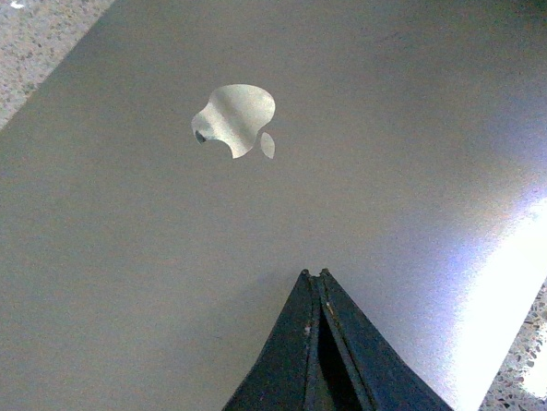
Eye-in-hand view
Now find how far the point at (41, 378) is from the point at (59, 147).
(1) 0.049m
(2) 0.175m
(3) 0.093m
(3) 0.093m
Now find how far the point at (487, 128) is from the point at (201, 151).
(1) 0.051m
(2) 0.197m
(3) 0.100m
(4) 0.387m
(3) 0.100m
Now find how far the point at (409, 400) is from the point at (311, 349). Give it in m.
0.019m.
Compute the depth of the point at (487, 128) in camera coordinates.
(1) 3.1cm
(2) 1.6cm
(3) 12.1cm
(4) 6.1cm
(3) 12.1cm
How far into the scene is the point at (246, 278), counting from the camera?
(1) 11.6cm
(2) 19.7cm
(1) 11.6cm
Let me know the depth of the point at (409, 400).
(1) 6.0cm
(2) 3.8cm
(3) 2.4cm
(1) 6.0cm
